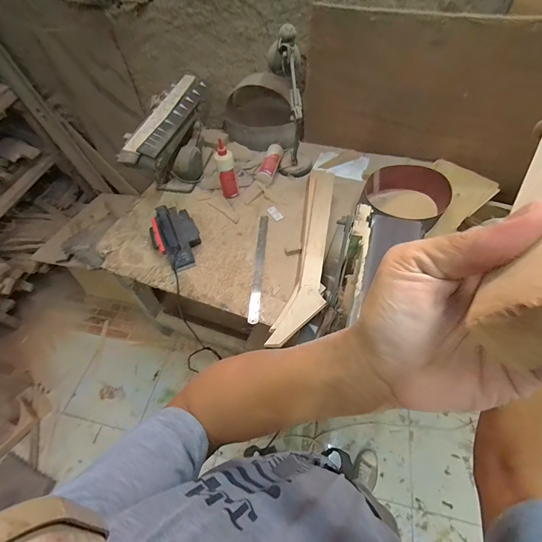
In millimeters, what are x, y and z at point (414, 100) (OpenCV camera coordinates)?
(492, -588, 1006)

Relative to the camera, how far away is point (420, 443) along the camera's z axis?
1227 mm

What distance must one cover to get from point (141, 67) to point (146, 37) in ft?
0.42

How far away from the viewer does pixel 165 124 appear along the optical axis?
3.212 feet

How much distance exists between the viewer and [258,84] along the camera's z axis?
1223 mm

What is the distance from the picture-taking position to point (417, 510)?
1114mm

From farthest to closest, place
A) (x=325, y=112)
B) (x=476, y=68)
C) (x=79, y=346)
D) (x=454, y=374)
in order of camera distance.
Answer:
(x=79, y=346) > (x=325, y=112) > (x=476, y=68) > (x=454, y=374)

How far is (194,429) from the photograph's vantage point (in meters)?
0.28

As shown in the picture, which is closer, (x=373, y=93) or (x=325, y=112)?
(x=373, y=93)

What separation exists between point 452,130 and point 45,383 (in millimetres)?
2057

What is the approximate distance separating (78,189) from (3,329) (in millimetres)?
925

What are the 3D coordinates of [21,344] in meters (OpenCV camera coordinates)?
(-1.252, 0.369, 1.466)

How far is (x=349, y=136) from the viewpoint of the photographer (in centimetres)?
121.6

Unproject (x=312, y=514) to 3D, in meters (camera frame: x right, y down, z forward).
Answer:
(0.039, 0.230, 0.277)

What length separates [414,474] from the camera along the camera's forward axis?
1.18 meters

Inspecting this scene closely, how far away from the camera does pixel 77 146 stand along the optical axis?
1.76 m

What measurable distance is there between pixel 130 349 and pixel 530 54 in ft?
6.29

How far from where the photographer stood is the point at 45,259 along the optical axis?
143.9 centimetres

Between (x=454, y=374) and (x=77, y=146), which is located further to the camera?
(x=77, y=146)

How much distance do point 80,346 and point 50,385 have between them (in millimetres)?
210

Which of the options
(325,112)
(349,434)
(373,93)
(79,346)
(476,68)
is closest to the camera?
(476,68)

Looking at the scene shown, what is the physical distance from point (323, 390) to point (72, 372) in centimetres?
167.8

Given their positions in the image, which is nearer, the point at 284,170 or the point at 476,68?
the point at 476,68
